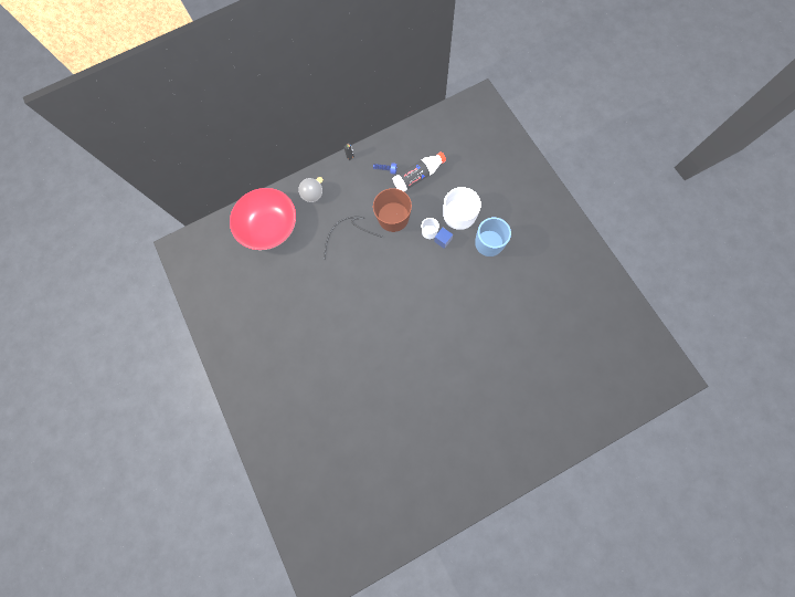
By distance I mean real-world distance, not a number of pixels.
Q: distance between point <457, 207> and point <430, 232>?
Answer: 109 millimeters
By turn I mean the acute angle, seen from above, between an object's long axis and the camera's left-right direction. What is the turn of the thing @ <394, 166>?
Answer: 9 degrees
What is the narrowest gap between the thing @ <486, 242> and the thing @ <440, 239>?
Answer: 62 millimeters
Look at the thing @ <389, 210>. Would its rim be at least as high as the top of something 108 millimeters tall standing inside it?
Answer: no
